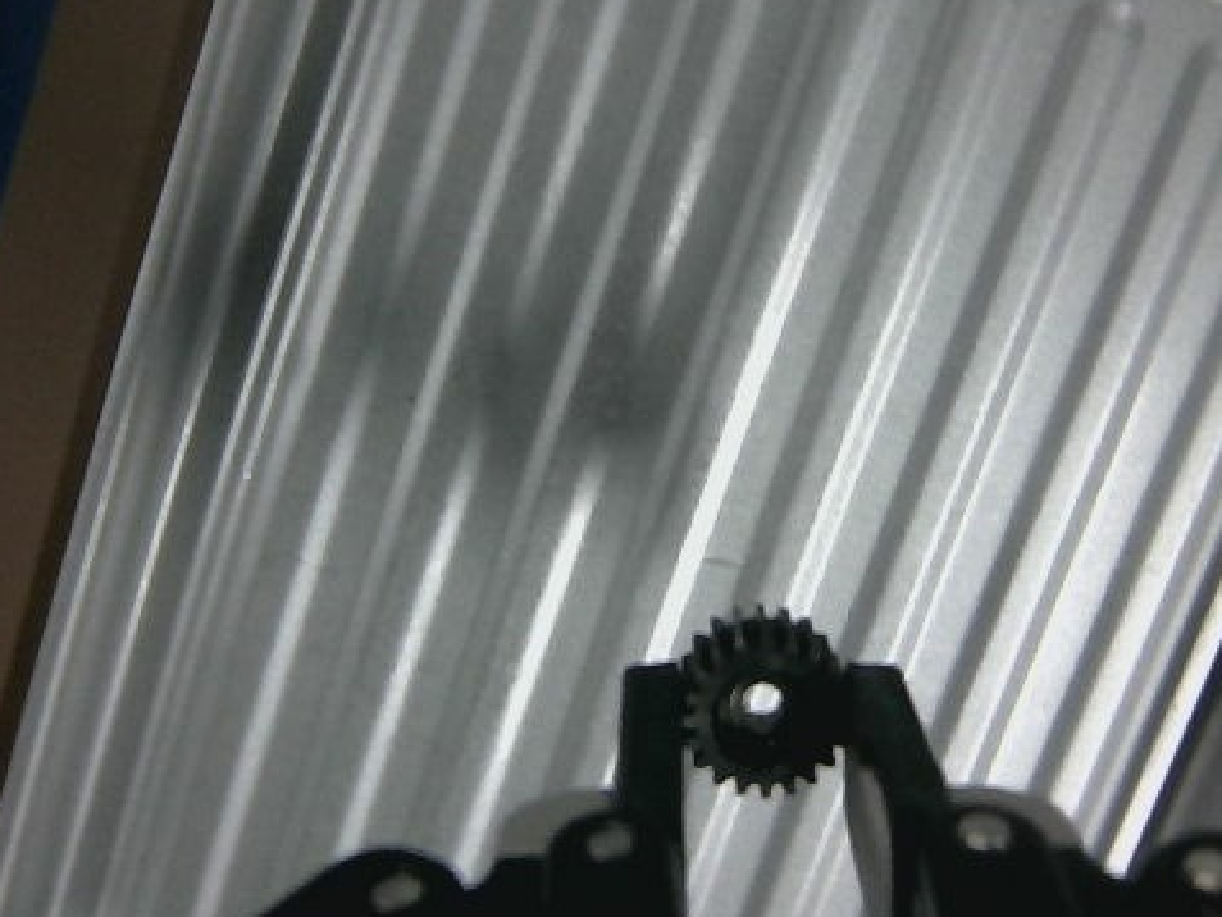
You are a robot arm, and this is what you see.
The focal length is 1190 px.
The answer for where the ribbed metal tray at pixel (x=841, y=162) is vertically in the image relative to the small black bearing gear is up.
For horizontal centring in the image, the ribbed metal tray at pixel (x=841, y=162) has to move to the left.
